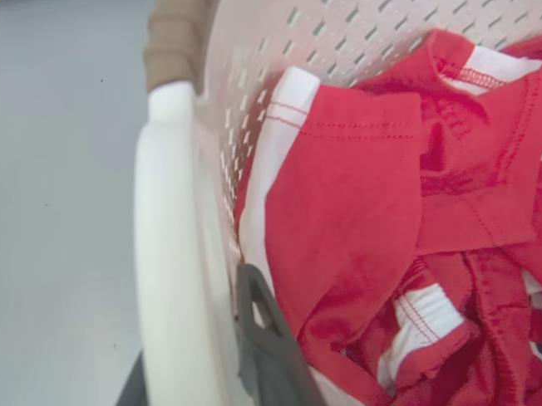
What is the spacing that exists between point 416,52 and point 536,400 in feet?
0.52

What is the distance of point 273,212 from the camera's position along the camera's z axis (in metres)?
0.14

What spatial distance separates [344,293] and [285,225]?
3.4 centimetres

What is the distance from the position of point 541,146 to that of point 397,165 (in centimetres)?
6.6

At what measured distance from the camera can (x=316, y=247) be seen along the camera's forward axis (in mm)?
139

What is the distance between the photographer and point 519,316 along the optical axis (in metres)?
0.17

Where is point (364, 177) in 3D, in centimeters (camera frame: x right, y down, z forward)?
(3.1, -0.9, 14.3)

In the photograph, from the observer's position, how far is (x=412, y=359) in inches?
6.21

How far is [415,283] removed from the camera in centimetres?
15.8

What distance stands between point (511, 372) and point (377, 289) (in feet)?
0.20

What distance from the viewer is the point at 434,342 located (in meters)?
0.16

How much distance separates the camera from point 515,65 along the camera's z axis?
0.18 meters

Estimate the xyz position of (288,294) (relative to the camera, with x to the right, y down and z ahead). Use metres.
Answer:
(0.006, 0.031, 0.137)

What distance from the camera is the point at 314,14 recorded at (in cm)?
13.3

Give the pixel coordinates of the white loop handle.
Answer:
(165, 221)
